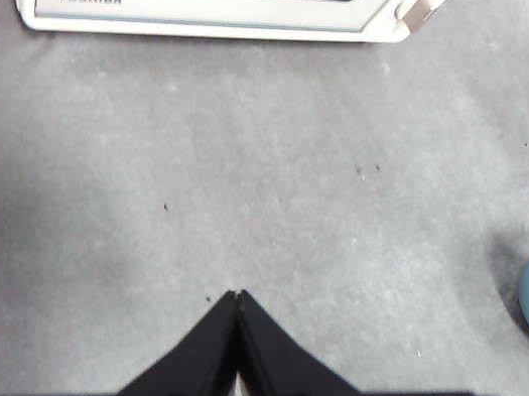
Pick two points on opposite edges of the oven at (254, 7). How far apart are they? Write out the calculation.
Physical span ~ 34.1 cm
Endpoints: (16, 7), (437, 7)
Span in the image = 437 - 16 = 421 px
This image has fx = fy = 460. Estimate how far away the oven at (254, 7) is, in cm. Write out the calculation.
Depth = focal length * physical span / span in the image = 460 * 34.1 / 421 = 37.3 cm
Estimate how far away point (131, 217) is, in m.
0.32
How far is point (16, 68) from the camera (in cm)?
32.3
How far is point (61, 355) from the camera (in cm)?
26.7
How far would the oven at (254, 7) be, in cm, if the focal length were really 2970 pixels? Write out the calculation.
Depth = focal length * physical span / span in the image = 2970 * 34.1 / 421 = 240.6 cm
